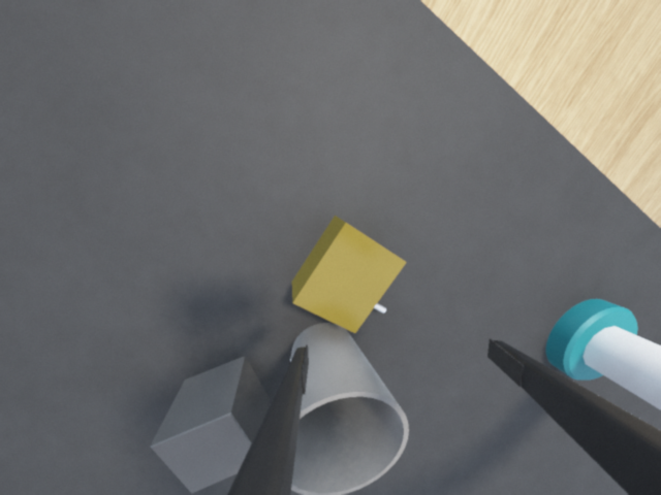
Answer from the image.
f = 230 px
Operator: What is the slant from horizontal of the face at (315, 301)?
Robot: approximately 0°
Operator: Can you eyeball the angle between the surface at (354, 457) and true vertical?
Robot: approximately 9°
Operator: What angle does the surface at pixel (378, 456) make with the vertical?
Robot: approximately 9°
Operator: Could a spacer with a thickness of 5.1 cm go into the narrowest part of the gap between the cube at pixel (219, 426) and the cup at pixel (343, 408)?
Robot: nope
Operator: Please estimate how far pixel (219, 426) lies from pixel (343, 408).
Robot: approximately 8.6 cm
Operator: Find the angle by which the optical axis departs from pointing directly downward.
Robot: approximately 19°
